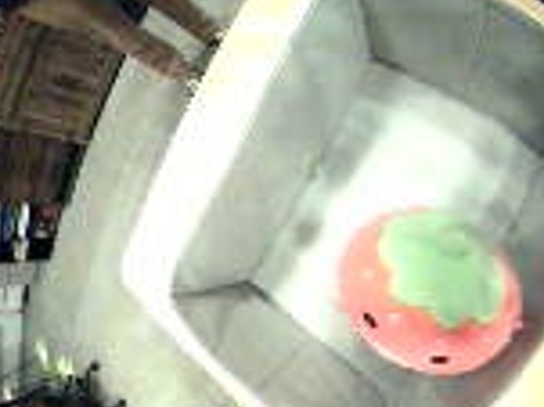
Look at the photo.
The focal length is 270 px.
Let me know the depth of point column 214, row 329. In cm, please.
21 cm
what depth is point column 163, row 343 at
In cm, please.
132 cm
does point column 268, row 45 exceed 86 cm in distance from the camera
nope
